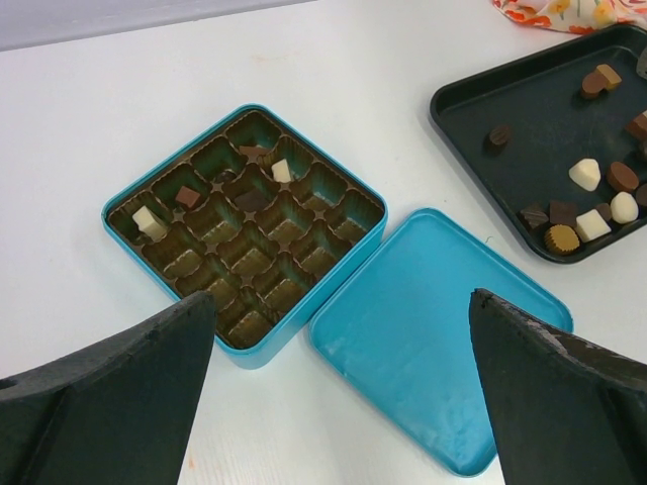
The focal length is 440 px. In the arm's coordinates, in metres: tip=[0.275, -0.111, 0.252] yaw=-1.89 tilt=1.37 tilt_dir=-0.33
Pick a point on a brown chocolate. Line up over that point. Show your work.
Brown chocolate: at (561, 209)
Spot straight below the gripper: (329, 401)
Error right in the image ≈ 0.233 m
Error up in the image ≈ 0.180 m
Image right, in the arm's axes = (cos(yaw), sin(yaw)) = (cos(-1.89), sin(-1.89)) = (-0.314, -0.949)
Image up, in the arm's axes = (-sin(yaw), cos(yaw)) = (0.949, -0.314)
Move = error right × image right + error up × image up = 0.233 × (-0.314, -0.949) + 0.180 × (0.949, -0.314) = (0.098, -0.278) m
Goal = tip + move = (0.275, -0.111) + (0.098, -0.278) = (0.373, -0.389) m
Distance to move = √(0.098² + (-0.278)²) = 0.295 m
Lined up before moving (within 0.02 m)? 0.295 ≥ 0.02, so no
